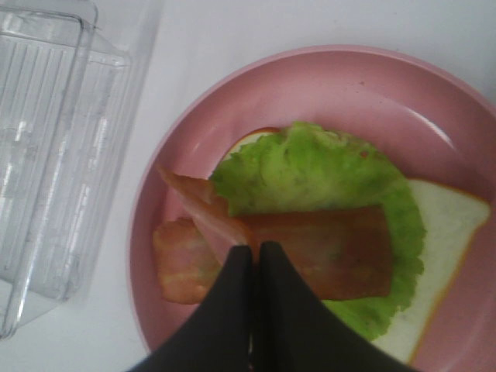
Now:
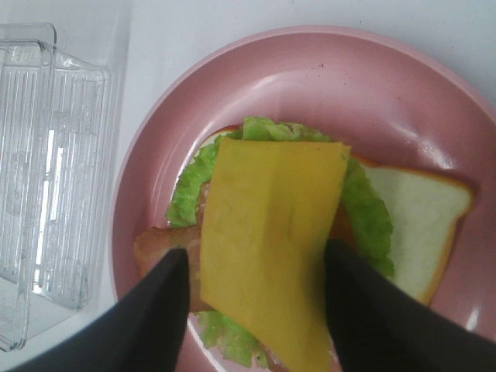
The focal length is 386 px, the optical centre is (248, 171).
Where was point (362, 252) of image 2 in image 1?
[396, 251]
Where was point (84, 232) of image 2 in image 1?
[81, 219]
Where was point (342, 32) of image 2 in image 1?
[394, 57]
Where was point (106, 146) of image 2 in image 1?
[118, 133]
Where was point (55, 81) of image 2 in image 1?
[65, 60]
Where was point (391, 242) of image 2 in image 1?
[420, 244]
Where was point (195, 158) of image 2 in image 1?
[232, 154]
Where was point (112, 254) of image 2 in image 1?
[133, 241]
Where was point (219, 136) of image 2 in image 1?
[262, 136]
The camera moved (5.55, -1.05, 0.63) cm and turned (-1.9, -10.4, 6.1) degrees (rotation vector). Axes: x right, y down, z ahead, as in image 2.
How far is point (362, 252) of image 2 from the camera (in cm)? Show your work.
Match in image 1: (396, 251)
Lens distortion: small
Corrected for the turn = (396, 251) rotated by (1.9, 10.4, -6.1) degrees = (490, 223)
Shift in x = 490 − 362 = 128 px
Pixels from centre = 490 − 248 = 242 px
Depth = (focal length × move right − pixels from centre × move ahead) / shift = (386 × 5.55 − 242 × 0.63) / 128 = (2142.3 − 152.46) / 128 = 1989.84 / 128 = 15.5 cm
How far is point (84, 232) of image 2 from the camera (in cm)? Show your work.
Match in image 1: (81, 219)
Lens distortion: small
Corrected for the turn = (81, 219) rotated by (1.9, 10.4, -6.1) degrees = (164, 216)
Shift in x = 164 − 84 = 80 px
Pixels from centre = 164 − 248 = -84 px
Depth = (focal length × move right − pixels from centre × move ahead) / shift = (386 × 5.55 − (-84) × 0.63) / 80 = (2142.3 − (-52.92)) / 80 = 2195.22 / 80 = 27.4 cm
